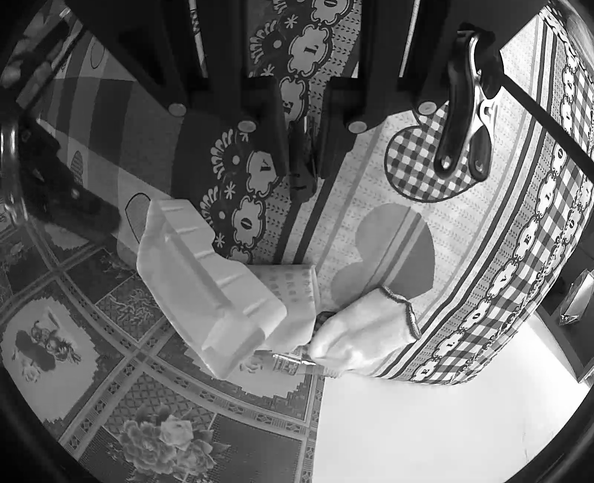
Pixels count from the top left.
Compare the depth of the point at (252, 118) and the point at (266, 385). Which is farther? the point at (266, 385)
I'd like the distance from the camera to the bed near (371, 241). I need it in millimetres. about 138 millimetres
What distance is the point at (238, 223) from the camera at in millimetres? about 148 millimetres
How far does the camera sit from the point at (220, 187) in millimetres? about 142 millimetres
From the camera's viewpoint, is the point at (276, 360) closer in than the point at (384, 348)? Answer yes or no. no
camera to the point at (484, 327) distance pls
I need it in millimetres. about 146 millimetres
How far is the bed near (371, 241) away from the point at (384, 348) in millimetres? about 73 millimetres
